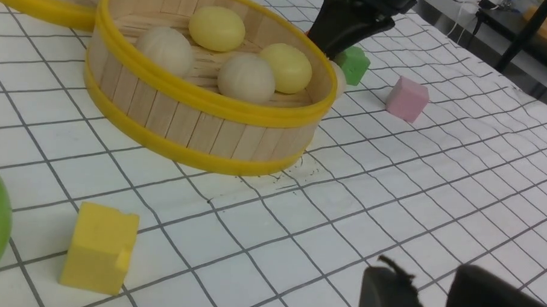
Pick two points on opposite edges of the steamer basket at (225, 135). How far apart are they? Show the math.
Actual size: about 19.5 cm
Edges: (93, 32), (318, 122)
Apparent size = sqrt((318 - 93)^2 + (122 - 32)^2) = 242 px
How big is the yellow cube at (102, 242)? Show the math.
Actual size: about 4.7 cm
Edges: (89, 289), (112, 208)
Apparent size = sqrt((112 - 89)^2 + (289 - 208)^2) = 84 px
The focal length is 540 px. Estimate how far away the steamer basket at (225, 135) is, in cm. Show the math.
Distance = focal length * actual size / apparent size = 540 * 19.5 / 242 = 43.5 cm
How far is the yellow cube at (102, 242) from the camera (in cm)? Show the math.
Distance = focal length * actual size / apparent size = 540 * 4.7 / 84 = 30.2 cm
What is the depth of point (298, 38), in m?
0.531
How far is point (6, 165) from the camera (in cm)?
36.0
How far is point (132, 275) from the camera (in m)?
0.329
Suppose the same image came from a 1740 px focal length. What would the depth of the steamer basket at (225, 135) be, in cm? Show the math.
Distance = focal length * actual size / apparent size = 1740 * 19.5 / 242 = 140.2 cm
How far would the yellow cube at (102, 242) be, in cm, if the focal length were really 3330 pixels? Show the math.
Distance = focal length * actual size / apparent size = 3330 * 4.7 / 84 = 186.3 cm
